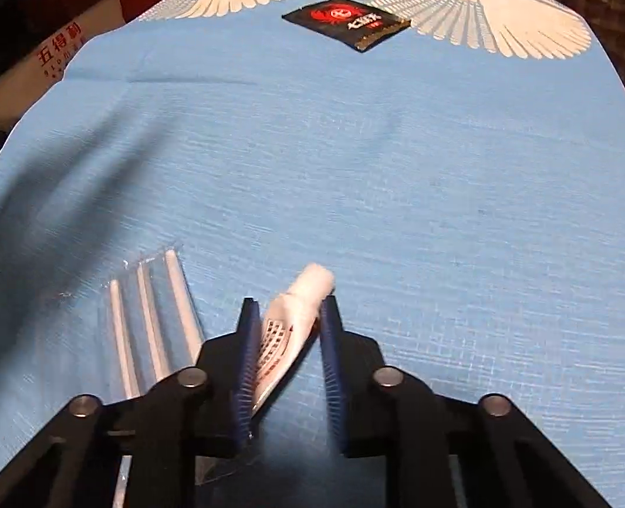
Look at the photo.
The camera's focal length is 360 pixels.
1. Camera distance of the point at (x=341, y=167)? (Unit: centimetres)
That's 16.9cm.
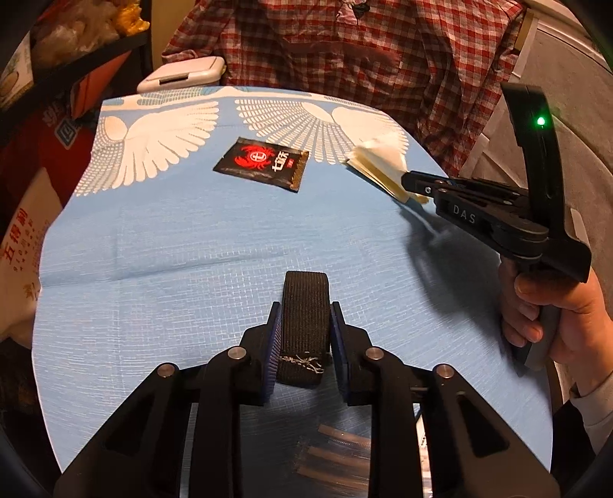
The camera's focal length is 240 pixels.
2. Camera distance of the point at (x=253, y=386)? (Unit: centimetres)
That's 6.4cm.
